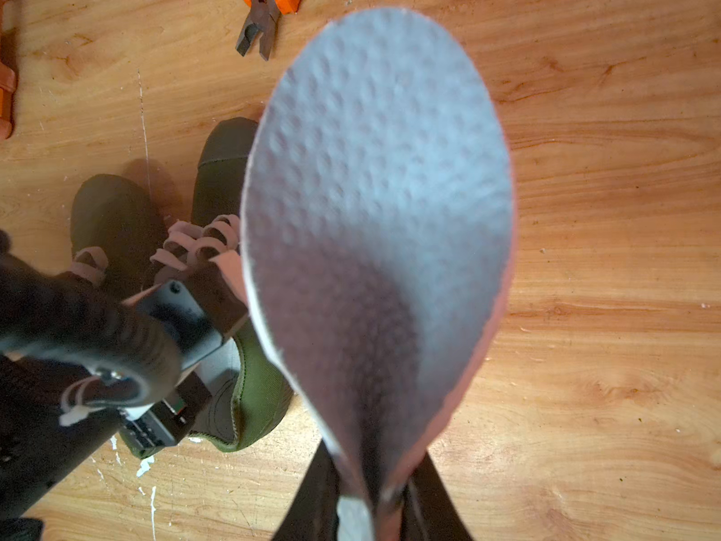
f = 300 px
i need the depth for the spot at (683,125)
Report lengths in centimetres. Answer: 21 cm
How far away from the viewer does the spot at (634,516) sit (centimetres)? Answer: 21 cm
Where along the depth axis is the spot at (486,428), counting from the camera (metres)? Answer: 0.24 m
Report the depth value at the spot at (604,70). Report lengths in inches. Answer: 9 in
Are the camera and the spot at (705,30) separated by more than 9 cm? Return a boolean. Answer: true
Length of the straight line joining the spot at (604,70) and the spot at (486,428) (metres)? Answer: 0.28 m
